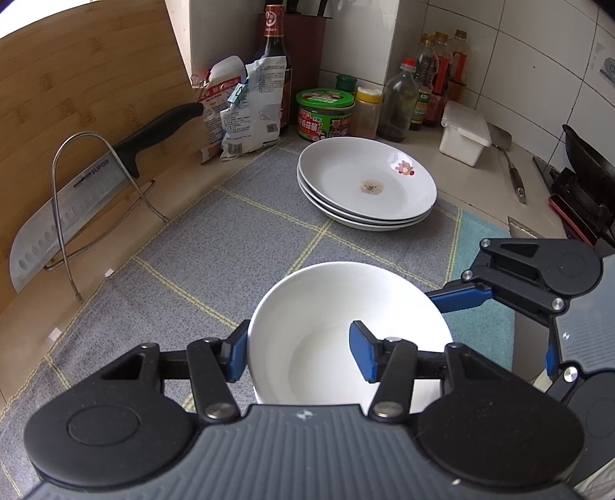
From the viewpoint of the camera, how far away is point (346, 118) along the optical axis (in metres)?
0.45

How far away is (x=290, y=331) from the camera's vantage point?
0.520ft

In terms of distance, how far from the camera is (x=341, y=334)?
170mm

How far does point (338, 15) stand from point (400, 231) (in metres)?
0.45

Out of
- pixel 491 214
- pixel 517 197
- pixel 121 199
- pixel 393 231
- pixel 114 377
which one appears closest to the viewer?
pixel 114 377

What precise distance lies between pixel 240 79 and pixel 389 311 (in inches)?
16.99

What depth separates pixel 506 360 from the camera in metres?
0.23

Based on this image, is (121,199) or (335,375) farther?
(121,199)

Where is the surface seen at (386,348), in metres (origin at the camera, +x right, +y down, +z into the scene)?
(0.032, 0.035, 0.105)

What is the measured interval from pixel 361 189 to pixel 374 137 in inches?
9.11

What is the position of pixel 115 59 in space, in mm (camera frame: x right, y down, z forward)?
(-210, -221, 208)

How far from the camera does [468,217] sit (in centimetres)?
38.2

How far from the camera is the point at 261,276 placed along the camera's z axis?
11.04 inches

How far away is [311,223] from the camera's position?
0.34m

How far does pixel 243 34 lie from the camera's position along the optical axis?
395 mm

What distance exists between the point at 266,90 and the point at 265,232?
0.780 ft

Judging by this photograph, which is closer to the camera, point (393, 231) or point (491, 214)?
point (393, 231)

